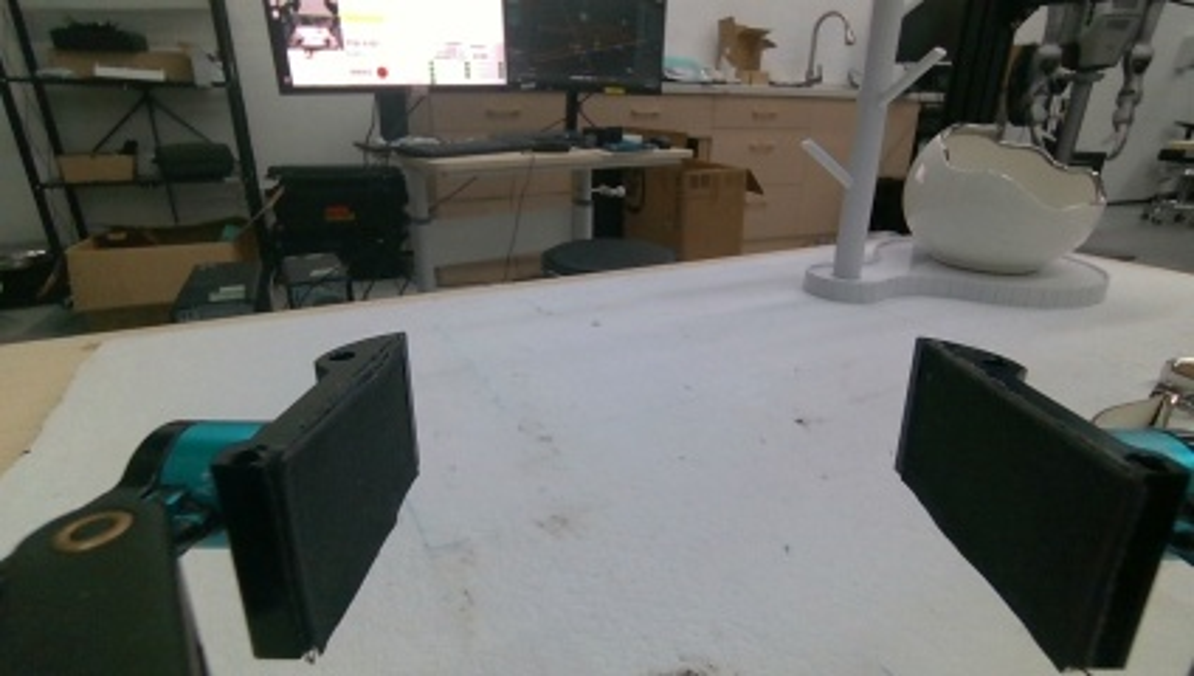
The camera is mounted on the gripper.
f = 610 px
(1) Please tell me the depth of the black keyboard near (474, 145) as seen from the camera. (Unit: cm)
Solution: 155.3 centimeters
